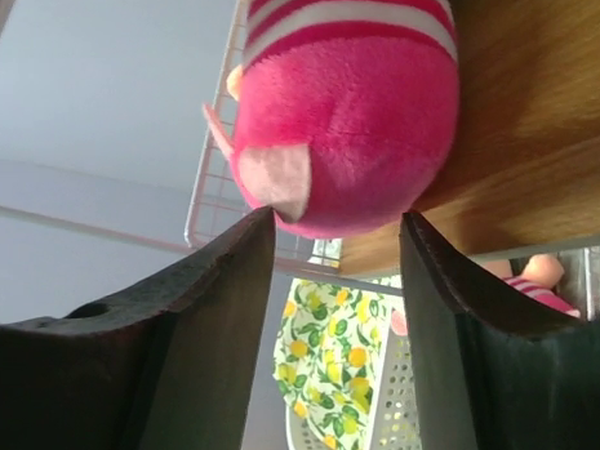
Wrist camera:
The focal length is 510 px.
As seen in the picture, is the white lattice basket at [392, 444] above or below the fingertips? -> below
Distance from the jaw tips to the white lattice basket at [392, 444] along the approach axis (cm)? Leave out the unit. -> 1.9
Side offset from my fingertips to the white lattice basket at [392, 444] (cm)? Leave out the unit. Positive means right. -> 4.4
